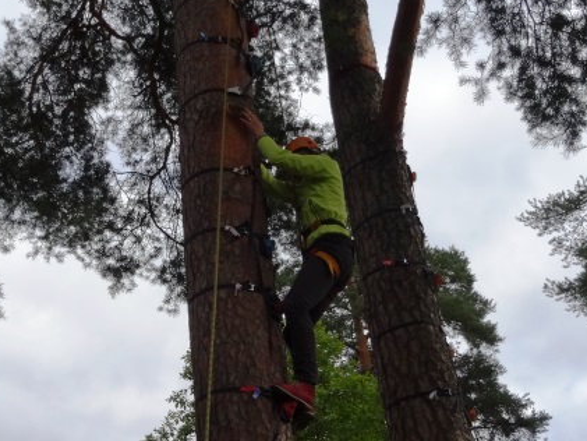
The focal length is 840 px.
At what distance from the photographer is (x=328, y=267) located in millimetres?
4312

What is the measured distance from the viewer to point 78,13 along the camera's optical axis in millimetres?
6666

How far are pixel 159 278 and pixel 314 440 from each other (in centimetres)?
556

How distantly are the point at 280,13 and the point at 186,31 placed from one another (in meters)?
3.08

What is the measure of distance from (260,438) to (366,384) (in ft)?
33.3

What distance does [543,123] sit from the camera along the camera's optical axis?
6.36 meters

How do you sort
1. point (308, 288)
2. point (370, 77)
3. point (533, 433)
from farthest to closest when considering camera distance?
point (533, 433) > point (370, 77) > point (308, 288)

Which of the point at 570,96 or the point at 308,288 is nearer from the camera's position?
the point at 308,288

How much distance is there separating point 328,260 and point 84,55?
3661 mm

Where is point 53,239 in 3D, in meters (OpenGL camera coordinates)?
(-2.27, -0.18, -7.81)

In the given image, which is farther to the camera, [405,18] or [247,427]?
[405,18]

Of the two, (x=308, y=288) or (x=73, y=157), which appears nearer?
(x=308, y=288)

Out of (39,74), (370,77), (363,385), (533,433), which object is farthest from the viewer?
(533,433)

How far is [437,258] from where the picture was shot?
67.6 feet

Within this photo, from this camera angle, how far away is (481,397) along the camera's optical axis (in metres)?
18.7

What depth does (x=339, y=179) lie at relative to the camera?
4.58 m

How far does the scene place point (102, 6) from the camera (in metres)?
6.71

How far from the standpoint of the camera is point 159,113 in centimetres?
713

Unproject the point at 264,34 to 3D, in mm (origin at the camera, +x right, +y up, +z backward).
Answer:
(-267, 1581, -7330)

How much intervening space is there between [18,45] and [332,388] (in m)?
7.57

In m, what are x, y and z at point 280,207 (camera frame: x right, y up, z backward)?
(-0.13, 0.12, -7.79)

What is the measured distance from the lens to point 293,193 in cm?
453

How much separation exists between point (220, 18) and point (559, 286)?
12.9 meters
